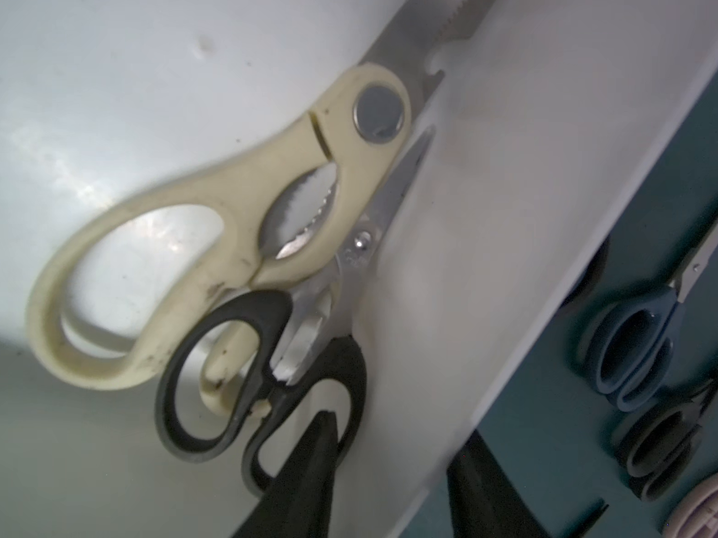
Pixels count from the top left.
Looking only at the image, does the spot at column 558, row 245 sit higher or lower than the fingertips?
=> higher
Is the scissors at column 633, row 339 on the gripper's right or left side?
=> right
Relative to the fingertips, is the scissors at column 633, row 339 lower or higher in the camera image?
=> higher
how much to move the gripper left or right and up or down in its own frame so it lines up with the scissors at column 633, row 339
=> right by 14.7 cm / down by 2.7 cm
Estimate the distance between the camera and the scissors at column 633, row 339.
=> about 17.5 cm
